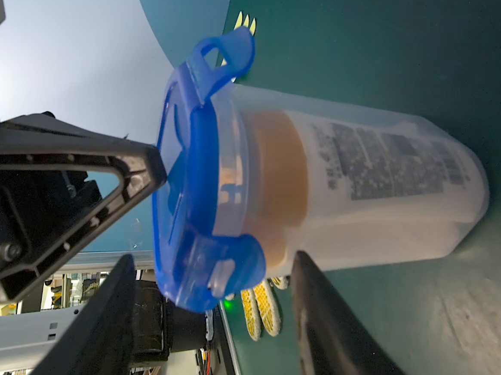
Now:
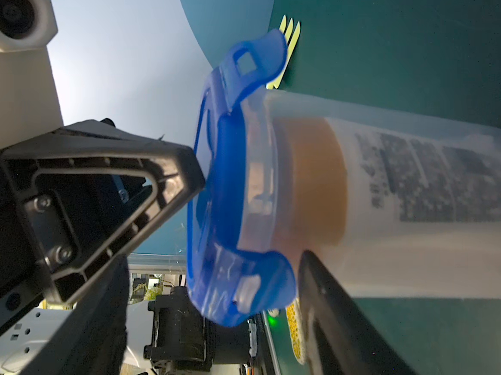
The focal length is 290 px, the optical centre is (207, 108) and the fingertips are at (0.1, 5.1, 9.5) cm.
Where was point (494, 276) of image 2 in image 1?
[419, 241]
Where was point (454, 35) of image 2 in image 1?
[389, 36]
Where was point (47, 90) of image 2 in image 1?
out of view
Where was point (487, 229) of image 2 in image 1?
[417, 201]
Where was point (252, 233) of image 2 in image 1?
[225, 219]
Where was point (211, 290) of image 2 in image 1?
[187, 277]
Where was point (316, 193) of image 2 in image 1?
[281, 179]
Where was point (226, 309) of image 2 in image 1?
[199, 295]
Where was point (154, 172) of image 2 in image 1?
[121, 169]
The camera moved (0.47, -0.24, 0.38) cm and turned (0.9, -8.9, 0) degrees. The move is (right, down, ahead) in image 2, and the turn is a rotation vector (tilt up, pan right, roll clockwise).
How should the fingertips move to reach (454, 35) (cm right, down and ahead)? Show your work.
Match in image 1: (389, 36)
Lens distortion: small
With the camera's turn undone = (389, 36) rotated by (-0.9, 8.9, 0) degrees = (458, 32)
Parallax in x = 458 − 454 = 4 px, too small to triangulate
Depth by eye ≈ 17.1 cm
Right of the camera ≈ 14.6 cm
Down from the camera ≈ -4.0 cm
Offset = (right, down, depth) − fingertips = (14.6, -4.0, 17.1) − (0.1, 5.1, 9.5) = (14.5, -9.1, 7.6) cm
Is that point where the fingertips would close? no
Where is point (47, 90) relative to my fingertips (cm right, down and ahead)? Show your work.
Match in image 1: out of view, so can't triangulate
Depth by eye ≈ 14.1 cm
Right of the camera = (x − centre x) × depth ÷ focal length = (47 − 207) × 14.1 ÷ 290 = -7.8 cm
Down from the camera = (y − centre y) × depth ÷ focal length = (90 − 108) × 14.1 ÷ 290 = -0.9 cm
Offset = (right, down, depth) − fingertips = (-7.8, -0.9, 14.1) − (0.1, 5.1, 9.5) = (-7.9, -6.0, 4.6) cm
Is that point where the fingertips would close? no
